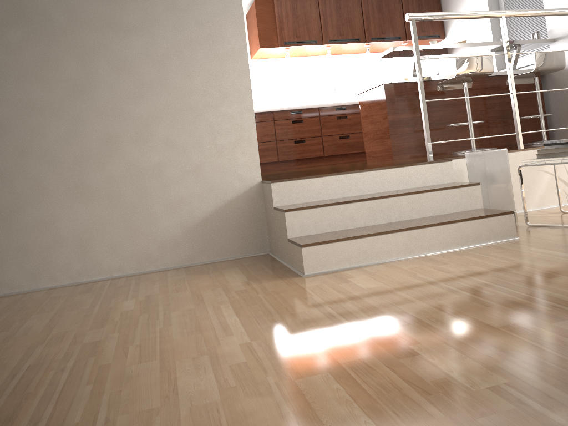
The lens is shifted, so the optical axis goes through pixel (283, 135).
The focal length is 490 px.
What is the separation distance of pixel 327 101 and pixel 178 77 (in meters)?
4.04

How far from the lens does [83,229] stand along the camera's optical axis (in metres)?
2.77

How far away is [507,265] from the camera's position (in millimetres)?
2085

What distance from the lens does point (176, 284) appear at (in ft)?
8.04

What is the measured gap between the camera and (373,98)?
499cm

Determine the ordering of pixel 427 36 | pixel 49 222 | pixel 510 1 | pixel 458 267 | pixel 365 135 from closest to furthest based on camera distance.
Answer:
pixel 458 267
pixel 49 222
pixel 365 135
pixel 510 1
pixel 427 36

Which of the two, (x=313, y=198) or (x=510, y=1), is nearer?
(x=313, y=198)

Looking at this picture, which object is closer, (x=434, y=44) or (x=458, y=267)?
(x=458, y=267)

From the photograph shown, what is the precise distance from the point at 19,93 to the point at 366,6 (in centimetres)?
493

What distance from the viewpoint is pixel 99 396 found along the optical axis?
126cm

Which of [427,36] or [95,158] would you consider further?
[427,36]

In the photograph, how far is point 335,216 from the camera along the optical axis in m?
2.63

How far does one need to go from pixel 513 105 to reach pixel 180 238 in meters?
2.56

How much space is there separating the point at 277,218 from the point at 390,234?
0.65 metres

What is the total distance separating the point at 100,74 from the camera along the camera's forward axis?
2863mm

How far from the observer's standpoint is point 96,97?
9.34 feet

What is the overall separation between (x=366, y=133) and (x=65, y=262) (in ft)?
11.0

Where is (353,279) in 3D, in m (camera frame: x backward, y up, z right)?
(-2.15, -0.64, 0.31)

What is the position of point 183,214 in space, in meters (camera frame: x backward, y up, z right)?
(-2.92, -0.48, -0.60)

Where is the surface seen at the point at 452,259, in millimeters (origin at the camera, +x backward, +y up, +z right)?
(-2317, -592, 806)

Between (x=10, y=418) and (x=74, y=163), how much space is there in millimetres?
1766

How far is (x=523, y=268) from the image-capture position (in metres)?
2.02

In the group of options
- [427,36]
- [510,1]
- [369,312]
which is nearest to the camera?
[369,312]
